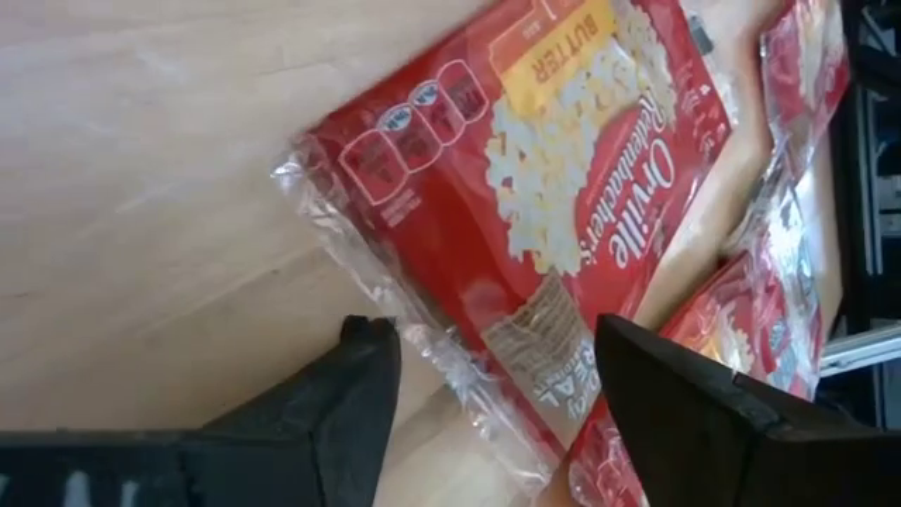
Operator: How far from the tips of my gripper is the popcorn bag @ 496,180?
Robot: ~37 millimetres
